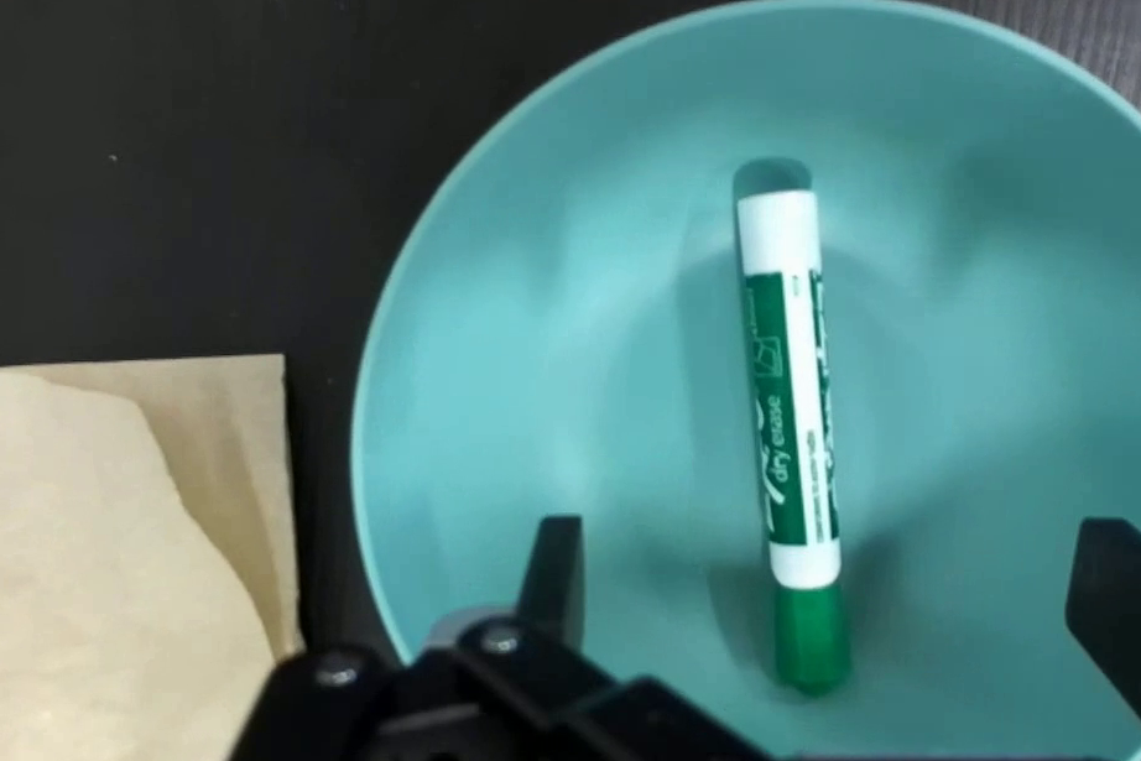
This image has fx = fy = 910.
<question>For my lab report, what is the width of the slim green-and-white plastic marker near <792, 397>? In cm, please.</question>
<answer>Approximately 1.8 centimeters.</answer>
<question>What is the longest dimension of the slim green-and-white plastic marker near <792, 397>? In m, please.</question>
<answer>Probably 0.130 meters.</answer>
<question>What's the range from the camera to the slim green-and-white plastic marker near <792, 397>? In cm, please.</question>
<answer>Around 21.2 centimeters.</answer>
